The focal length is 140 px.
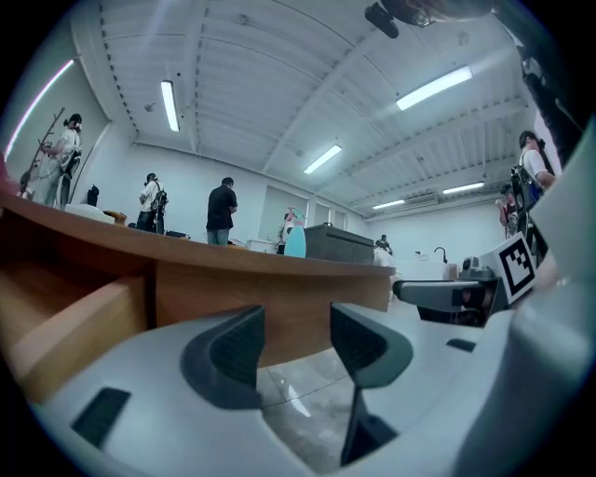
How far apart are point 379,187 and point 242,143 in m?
3.96

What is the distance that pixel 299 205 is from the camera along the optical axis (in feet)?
14.45

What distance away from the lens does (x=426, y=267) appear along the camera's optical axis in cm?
148.5

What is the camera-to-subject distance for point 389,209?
15.475 ft

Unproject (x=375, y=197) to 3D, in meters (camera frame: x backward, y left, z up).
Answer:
(-4.266, -2.586, 1.360)

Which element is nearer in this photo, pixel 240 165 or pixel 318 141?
pixel 318 141

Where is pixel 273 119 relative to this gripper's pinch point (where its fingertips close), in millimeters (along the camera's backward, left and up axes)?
(-1984, 463, 2198)

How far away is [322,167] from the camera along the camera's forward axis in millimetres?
3378

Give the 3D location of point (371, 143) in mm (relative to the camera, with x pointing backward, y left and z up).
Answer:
(-2341, -1463, 1890)

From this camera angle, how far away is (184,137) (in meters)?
2.35

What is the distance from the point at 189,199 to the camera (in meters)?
2.75

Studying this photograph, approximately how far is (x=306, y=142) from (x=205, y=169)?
2555mm

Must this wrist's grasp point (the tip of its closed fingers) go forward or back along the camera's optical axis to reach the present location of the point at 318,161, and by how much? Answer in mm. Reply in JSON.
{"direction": "forward", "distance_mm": 2626}

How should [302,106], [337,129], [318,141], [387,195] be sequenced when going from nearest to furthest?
[302,106] → [337,129] → [318,141] → [387,195]

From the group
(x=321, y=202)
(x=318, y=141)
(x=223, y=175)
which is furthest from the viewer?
(x=321, y=202)

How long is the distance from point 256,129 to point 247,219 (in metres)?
2.09

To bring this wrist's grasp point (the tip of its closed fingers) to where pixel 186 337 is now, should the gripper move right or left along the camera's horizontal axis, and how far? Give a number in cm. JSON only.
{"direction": "left", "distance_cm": 5.3}

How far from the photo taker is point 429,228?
11.981 ft

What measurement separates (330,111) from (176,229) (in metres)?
3.84

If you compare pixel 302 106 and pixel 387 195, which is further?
pixel 387 195

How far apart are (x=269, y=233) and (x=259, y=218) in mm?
488

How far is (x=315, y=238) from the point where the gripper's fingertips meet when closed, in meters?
1.06

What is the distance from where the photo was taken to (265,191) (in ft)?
12.43

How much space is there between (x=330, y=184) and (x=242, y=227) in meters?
2.69

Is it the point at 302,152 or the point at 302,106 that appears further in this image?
the point at 302,152

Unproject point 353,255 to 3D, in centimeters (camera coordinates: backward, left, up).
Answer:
(-125.1, -51.1, -16.9)

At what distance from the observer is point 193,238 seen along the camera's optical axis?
2.76 meters
